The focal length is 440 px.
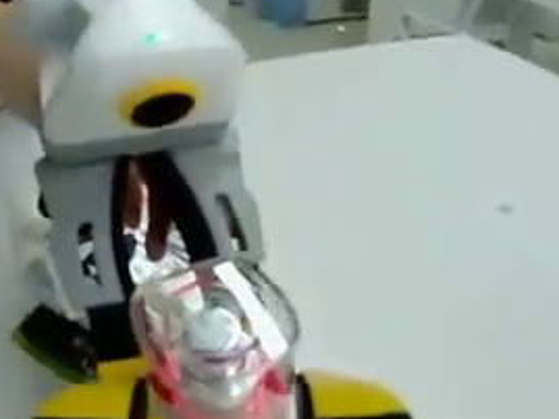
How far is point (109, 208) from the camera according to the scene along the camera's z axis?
0.165m

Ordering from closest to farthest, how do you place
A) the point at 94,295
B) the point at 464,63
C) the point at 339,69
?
the point at 94,295 → the point at 339,69 → the point at 464,63

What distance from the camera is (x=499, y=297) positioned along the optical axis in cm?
32.4

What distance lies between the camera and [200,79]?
13.1 cm

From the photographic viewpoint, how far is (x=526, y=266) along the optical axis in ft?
1.155

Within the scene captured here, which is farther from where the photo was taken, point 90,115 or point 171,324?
point 90,115

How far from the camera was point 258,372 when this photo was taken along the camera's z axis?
10.3 centimetres

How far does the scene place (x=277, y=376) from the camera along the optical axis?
10.8 cm

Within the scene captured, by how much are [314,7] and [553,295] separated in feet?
11.693

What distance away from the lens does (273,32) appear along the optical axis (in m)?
3.275

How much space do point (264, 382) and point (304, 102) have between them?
0.530 m

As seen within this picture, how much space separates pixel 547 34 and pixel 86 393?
15.302ft

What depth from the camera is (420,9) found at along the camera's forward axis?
2360 mm

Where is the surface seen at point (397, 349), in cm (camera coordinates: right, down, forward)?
(8.4, 9.8, 28.8)

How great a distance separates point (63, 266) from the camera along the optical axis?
0.502ft

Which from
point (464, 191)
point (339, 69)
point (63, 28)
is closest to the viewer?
point (63, 28)

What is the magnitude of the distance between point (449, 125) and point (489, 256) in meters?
0.257

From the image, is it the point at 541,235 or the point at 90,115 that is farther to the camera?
the point at 541,235

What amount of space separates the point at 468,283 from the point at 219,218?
0.811ft

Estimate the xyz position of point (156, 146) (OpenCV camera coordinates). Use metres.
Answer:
(-0.049, -0.026, 0.170)

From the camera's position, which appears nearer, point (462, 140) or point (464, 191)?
point (464, 191)

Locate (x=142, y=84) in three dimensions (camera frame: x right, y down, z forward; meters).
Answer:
(-0.041, -0.038, 0.125)

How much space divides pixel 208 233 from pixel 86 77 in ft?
0.280
